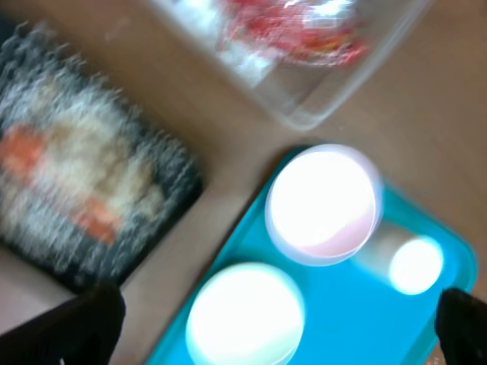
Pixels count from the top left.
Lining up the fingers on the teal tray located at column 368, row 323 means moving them 0.112 m right and 0.275 m down.
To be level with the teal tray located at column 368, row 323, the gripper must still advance 0.228 m.
